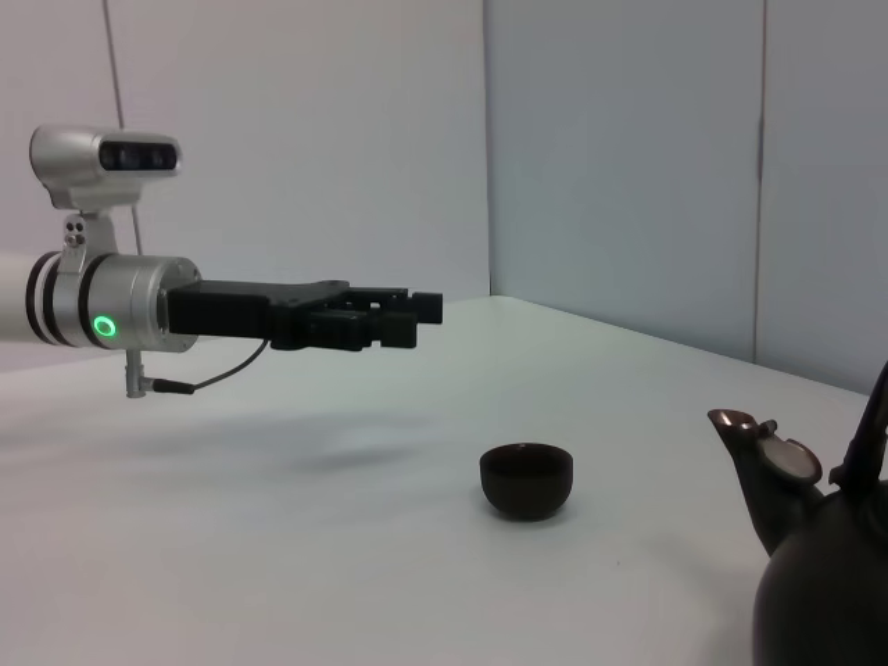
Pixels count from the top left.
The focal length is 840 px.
Q1. If a vertical line swept across the image from left to right, which would it hit last: the teapot or the teacup?
A1. the teapot

Q2. In a left-right mirrored copy of the photo, which side of the teacup is the teapot on, left or right?
A2. left

Q3. If the two were slid sideways, each keeping its distance from the camera, until they overlapped in the picture, which of the teacup or the teapot would be on top?
A3. the teapot

